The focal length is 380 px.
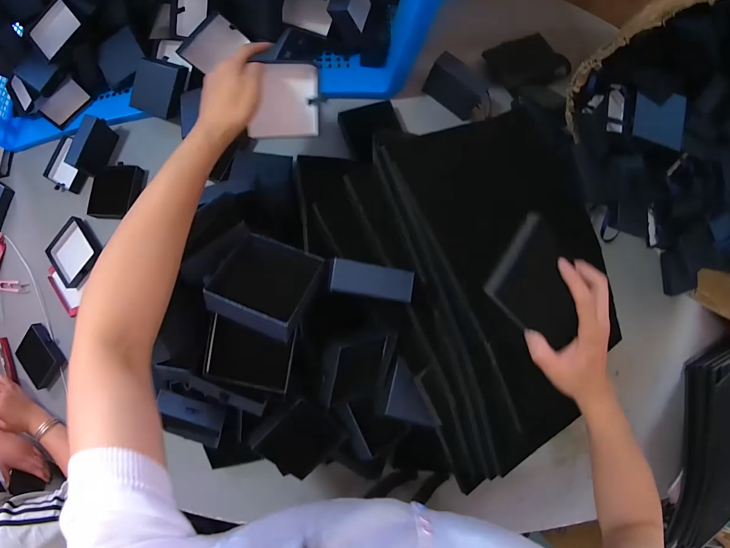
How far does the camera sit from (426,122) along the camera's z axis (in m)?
0.568

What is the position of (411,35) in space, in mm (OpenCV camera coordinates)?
(64, -317, 426)

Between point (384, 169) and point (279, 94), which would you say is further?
point (384, 169)

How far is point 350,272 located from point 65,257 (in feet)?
1.641

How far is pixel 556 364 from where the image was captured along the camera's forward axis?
13.07 inches

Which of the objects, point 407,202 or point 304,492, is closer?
point 407,202

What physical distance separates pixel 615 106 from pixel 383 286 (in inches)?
20.54

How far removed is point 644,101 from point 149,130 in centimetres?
84.1

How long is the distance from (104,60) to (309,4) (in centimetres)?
36.0

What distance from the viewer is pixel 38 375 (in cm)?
45.0

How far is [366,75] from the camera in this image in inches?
22.18

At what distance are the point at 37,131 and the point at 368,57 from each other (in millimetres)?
635

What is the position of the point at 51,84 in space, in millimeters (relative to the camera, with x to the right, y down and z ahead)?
(-512, -319, 398)

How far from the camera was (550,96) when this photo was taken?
60.9 cm

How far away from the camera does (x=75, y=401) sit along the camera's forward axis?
0.657 ft

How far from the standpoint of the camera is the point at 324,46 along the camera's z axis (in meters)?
0.552

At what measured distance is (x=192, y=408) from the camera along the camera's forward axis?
387 mm

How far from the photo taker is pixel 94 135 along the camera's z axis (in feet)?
1.576

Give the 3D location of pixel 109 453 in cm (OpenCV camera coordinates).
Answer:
(-15.6, 11.0, 17.3)

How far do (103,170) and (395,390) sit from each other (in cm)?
57.3

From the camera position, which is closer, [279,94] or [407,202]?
[279,94]
